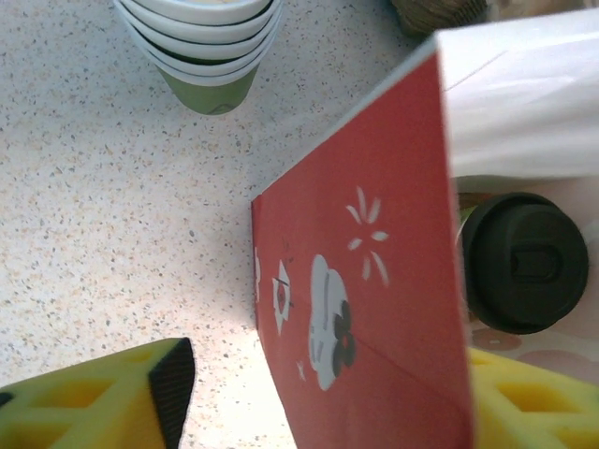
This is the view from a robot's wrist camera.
Query: Estimate the distance from the camera to pixel (126, 307). I need it in cm.
Result: 28.9 cm
Query: Say the depth of pixel (196, 238). I need it in cm.
Result: 30.1 cm
Query: What's the distance between pixel (126, 307) and pixel (357, 98)? I need it in cm.
Result: 26.8 cm
Query: For the log: distance between pixel (270, 380) and pixel (151, 100)? I need it in cm.
Result: 25.4 cm
Query: From where the camera is, is pixel (357, 98) the more distant one compared to pixel (20, 173)?
Result: yes
Query: In three-dimensional space, how far apart are pixel (219, 356) and pixel (196, 238)? I need it in cm.
Result: 10.0 cm
Query: Is pixel (219, 356) less than 46 cm out from the lens?
Result: yes
